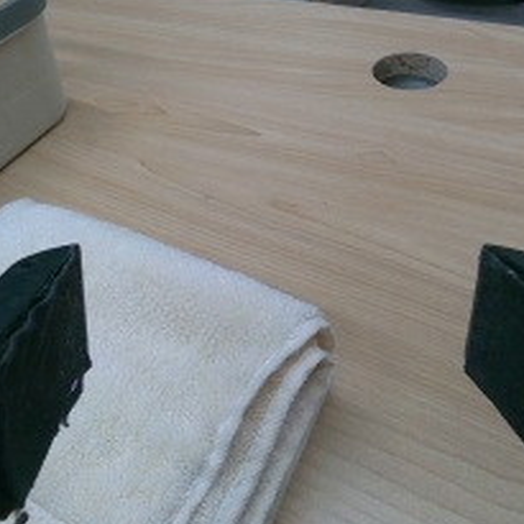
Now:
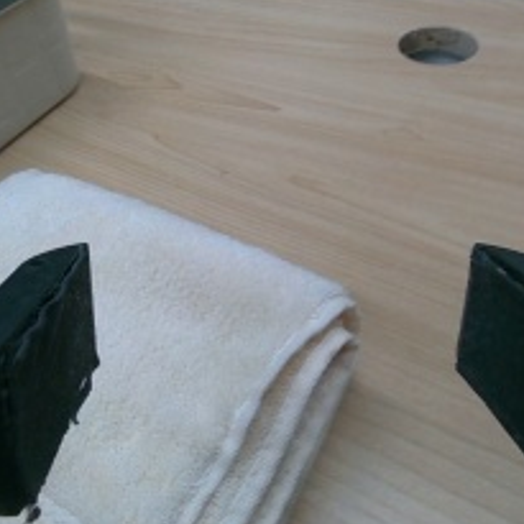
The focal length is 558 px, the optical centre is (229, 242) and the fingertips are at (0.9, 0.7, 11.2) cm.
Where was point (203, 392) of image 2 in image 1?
[189, 409]
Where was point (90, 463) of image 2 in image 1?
[86, 479]
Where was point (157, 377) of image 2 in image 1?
[146, 396]
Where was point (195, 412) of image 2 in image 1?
[182, 428]
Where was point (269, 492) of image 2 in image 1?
[252, 501]
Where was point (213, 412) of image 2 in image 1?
[199, 428]
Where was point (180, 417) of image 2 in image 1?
[168, 434]
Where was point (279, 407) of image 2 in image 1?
[260, 422]
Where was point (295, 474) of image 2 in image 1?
[276, 484]
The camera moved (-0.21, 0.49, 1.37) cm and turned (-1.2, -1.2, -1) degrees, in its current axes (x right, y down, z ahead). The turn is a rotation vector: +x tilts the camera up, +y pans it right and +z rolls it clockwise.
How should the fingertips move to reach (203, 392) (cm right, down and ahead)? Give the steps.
In image 1: (189, 409)
Lens distortion: small
Without the rotation = (189, 409) rotated by (1.2, 1.2, 1) degrees = (198, 396)
Parallax in x = 198 − 203 = -5 px, too small to triangulate
Estimated depth ≈ 15.9 cm
Right of the camera = (x − centre x) × depth ÷ focal length = (203 − 229) × 15.9 ÷ 558 = -0.7 cm
Down from the camera = (y − centre y) × depth ÷ focal length = (392 − 242) × 15.9 ÷ 558 = 4.3 cm
From the fingertips = (right, down, depth) − fingertips = (-0.7, 4.3, 15.9) − (0.9, 0.7, 11.2) = (-1.6, 3.6, 4.7) cm
Between the fingers? no
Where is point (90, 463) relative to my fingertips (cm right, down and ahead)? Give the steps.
In image 1: (86, 479)
Lens distortion: small
Without the rotation = (86, 479) rotated by (1.2, 1.2, 1) degrees = (96, 462)
Parallax in x = 96 − 90 = 6 px, too small to triangulate
Estimated depth ≈ 14.9 cm
Right of the camera = (x − centre x) × depth ÷ focal length = (90 − 229) × 14.9 ÷ 558 = -3.7 cm
Down from the camera = (y − centre y) × depth ÷ focal length = (463 − 242) × 14.9 ÷ 558 = 5.9 cm
From the fingertips = (right, down, depth) − fingertips = (-3.7, 5.9, 14.9) − (0.9, 0.7, 11.2) = (-4.6, 5.2, 3.7) cm
Between the fingers? no
